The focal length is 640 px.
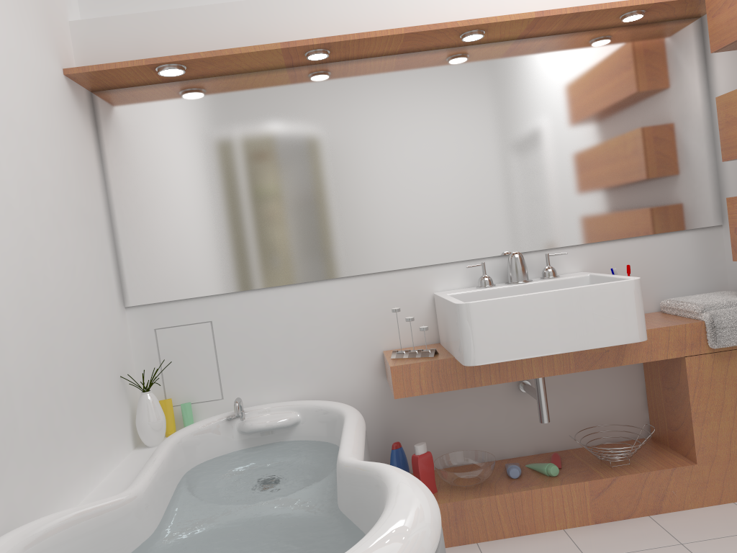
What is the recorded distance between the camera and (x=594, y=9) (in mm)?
2415

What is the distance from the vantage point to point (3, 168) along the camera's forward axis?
5.92 ft

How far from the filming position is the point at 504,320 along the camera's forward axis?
2.17m

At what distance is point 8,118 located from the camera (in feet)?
6.14

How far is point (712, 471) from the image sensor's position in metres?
2.43

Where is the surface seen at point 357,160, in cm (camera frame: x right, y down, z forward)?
(-5, -48, 266)

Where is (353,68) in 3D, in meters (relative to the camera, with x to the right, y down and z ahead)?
(-0.06, -0.86, 2.64)

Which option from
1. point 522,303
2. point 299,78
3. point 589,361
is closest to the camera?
point 522,303

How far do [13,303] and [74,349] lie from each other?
15.2 inches

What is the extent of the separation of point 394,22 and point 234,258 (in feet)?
3.75

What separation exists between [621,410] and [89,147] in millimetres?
2457

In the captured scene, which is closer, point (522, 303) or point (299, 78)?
point (522, 303)

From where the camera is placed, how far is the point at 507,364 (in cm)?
237

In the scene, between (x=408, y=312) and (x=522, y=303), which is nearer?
(x=522, y=303)

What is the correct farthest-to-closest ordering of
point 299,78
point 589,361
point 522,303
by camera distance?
point 299,78 > point 589,361 > point 522,303

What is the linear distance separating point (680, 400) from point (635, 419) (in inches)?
12.9

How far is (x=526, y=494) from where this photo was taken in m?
2.40

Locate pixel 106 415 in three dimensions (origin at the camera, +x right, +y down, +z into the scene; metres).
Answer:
(-0.94, 0.50, 2.29)

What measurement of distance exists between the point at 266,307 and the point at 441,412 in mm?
869

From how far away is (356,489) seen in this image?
5.47 feet

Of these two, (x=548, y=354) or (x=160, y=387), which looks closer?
(x=548, y=354)

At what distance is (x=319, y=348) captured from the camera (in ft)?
8.83

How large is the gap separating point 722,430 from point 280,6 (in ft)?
7.72
